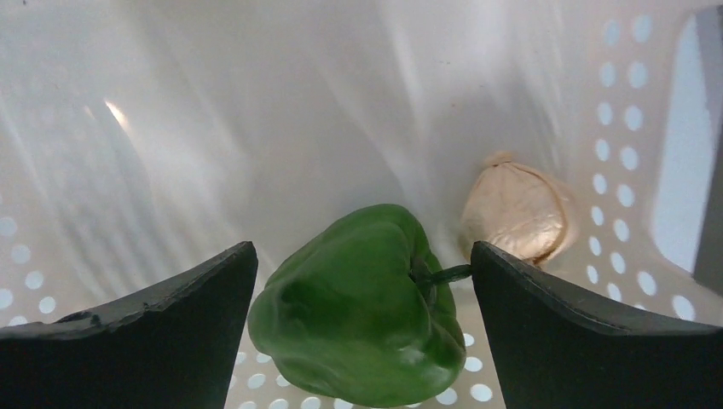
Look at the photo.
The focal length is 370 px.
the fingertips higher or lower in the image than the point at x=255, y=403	higher
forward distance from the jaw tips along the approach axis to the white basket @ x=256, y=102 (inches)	2.4
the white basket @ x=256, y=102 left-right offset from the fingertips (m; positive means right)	-0.049
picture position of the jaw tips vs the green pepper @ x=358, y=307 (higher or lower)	higher
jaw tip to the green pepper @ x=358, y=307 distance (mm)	29
